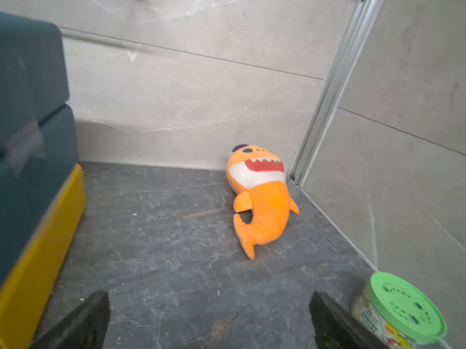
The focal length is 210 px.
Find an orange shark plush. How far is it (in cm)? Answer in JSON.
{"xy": [261, 201], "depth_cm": 35.0}
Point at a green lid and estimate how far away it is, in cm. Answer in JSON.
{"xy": [403, 307], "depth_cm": 22.4}
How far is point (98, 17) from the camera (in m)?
0.355
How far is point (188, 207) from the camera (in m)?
0.376
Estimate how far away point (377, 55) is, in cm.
43.0
